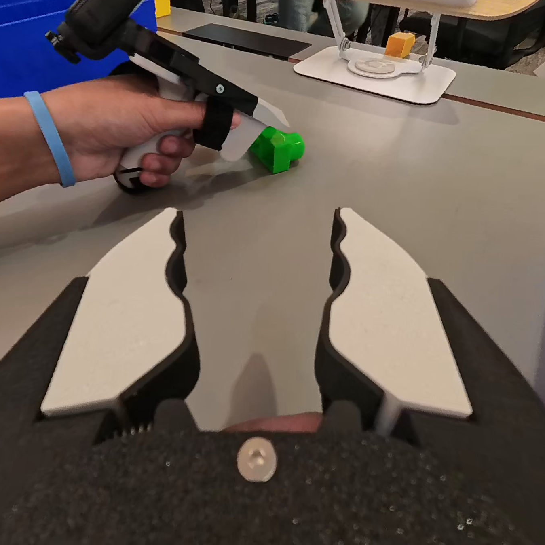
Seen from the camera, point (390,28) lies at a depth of 208.5cm.
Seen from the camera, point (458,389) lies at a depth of 6.8cm.
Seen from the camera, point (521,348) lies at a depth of 21.3cm.
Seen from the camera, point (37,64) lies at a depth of 32.5cm.
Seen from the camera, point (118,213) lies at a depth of 27.2cm.
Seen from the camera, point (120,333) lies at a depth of 7.5cm.
